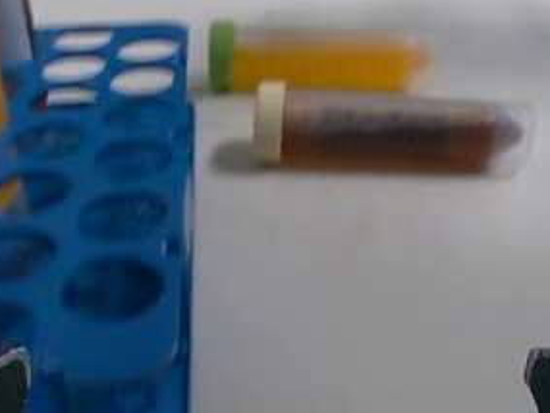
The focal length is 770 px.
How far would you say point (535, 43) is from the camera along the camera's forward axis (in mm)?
471

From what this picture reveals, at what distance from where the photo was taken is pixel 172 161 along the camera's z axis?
10.20 inches

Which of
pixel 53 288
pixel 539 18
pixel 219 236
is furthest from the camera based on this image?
pixel 539 18

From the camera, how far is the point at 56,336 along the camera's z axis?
18.2 centimetres

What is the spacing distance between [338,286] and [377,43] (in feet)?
0.589

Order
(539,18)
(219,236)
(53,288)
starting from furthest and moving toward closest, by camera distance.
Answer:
(539,18)
(219,236)
(53,288)

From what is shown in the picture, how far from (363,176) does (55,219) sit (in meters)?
0.155

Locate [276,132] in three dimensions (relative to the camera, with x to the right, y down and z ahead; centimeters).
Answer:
(0.0, -3.1, 33.3)

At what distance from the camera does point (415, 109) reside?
34.0 centimetres

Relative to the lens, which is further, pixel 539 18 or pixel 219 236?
pixel 539 18

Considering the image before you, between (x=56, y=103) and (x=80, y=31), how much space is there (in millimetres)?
71

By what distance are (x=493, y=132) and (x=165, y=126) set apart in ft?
0.469

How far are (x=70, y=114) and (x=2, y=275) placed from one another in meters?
0.091

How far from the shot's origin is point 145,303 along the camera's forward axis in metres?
0.209

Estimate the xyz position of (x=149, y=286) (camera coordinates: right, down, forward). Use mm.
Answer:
(-35, 22, 209)

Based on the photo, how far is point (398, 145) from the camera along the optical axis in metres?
0.338

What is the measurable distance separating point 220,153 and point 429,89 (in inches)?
4.91

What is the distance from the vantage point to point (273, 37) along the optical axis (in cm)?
41.0

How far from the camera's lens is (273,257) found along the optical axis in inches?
11.31

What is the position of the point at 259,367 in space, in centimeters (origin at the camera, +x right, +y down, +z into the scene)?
(-0.5, 5.1, 23.5)

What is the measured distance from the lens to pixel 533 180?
34.0cm

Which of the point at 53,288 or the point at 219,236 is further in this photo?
the point at 219,236
